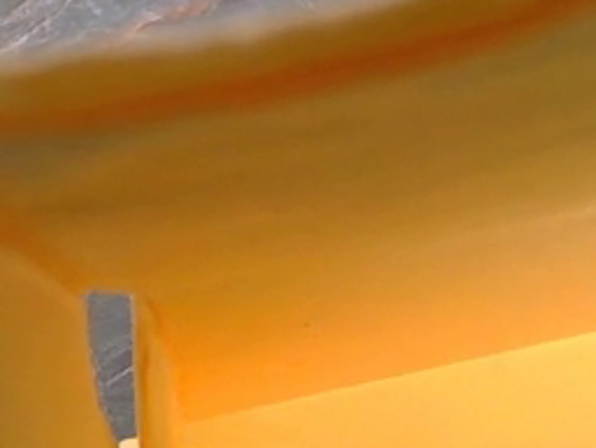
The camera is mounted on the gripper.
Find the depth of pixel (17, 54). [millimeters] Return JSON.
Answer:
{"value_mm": 247}
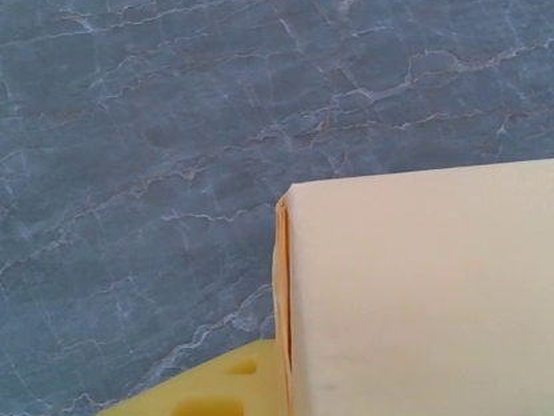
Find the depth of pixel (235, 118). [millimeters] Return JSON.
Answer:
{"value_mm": 252}
